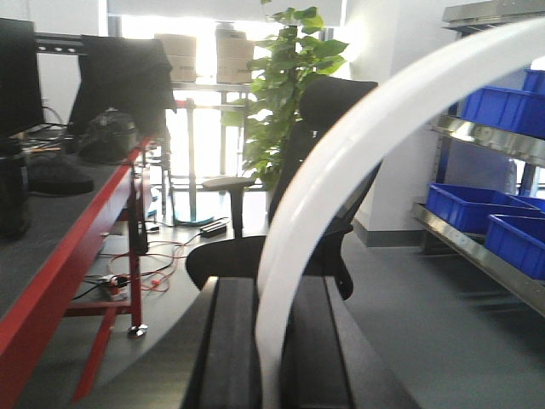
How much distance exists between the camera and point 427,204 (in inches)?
93.38

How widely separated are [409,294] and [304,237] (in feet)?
7.440

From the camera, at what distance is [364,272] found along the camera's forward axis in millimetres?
2361

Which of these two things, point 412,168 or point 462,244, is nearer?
point 462,244

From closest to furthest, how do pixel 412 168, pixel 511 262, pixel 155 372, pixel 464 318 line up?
1. pixel 155 372
2. pixel 511 262
3. pixel 464 318
4. pixel 412 168

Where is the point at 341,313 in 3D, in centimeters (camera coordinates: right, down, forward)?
(1.7, 2.8, 9.2)

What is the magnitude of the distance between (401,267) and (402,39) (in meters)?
1.235

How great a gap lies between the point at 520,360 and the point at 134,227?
1.604 meters

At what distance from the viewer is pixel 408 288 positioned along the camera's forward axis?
2224 mm

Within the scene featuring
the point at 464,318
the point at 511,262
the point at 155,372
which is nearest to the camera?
the point at 155,372

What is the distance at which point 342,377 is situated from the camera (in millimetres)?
75

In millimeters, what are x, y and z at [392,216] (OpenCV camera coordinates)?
(778, 187, 2596)

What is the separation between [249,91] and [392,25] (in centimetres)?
95.5

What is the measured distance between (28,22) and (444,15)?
1.849m

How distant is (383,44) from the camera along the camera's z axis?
2415 millimetres

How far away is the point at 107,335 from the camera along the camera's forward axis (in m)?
1.606

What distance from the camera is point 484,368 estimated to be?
1.693 metres

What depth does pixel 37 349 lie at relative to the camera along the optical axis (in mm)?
680

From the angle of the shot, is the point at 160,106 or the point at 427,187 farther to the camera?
the point at 427,187

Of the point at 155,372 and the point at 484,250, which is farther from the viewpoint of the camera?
the point at 484,250

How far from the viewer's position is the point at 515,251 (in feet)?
5.848

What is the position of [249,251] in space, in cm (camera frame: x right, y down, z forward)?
(-5.0, 26.1, 167.4)
